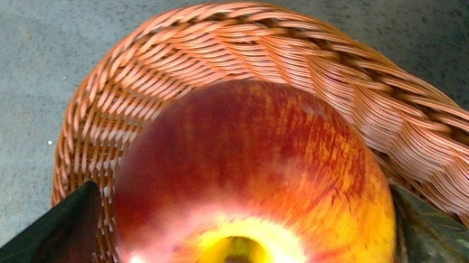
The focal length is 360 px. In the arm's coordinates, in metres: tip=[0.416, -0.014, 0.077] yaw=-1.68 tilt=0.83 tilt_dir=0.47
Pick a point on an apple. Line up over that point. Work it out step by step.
Apple: pixel (254, 212)
Spot straight below the gripper: (236, 194)
Error right in the picture ~ 0.013 m
Error up in the picture ~ -0.003 m
Picture right, in the arm's axes = (cos(yaw), sin(yaw)) = (cos(-1.68), sin(-1.68)) = (-0.109, -0.994)
Picture up, in the arm's axes = (-sin(yaw), cos(yaw)) = (0.994, -0.109)
Move = error right * picture right + error up * picture up = 0.013 * (-0.109, -0.994) + (-0.003) * (0.994, -0.109) = (-0.004, -0.013) m
Target = tip + move = (0.416, -0.014) + (-0.004, -0.013) = (0.412, -0.027) m
Length of the move = sqrt((-0.004)**2 + (-0.013)**2) = 0.014 m
Lined up to begin with (within 0.02 m)? 0.014 < 0.02, so yes
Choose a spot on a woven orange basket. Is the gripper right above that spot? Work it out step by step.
Woven orange basket: pixel (434, 148)
Spot straight below the gripper: (236, 194)
Error right in the picture ~ 0.052 m
Error up in the picture ~ 0.017 m
Picture right, in the arm's axes = (cos(yaw), sin(yaw)) = (cos(-1.68), sin(-1.68)) = (-0.109, -0.994)
Picture up, in the arm's axes = (-sin(yaw), cos(yaw)) = (0.994, -0.109)
Move = error right * picture right + error up * picture up = 0.052 * (-0.109, -0.994) + 0.017 * (0.994, -0.109) = (0.011, -0.054) m
Target = tip + move = (0.416, -0.014) + (0.011, -0.054) = (0.427, -0.068) m
Length of the move = sqrt(0.011**2 + (-0.054)**2) = 0.055 m
Lined up (within 0.02 m)? 0.055 >= 0.02, so no
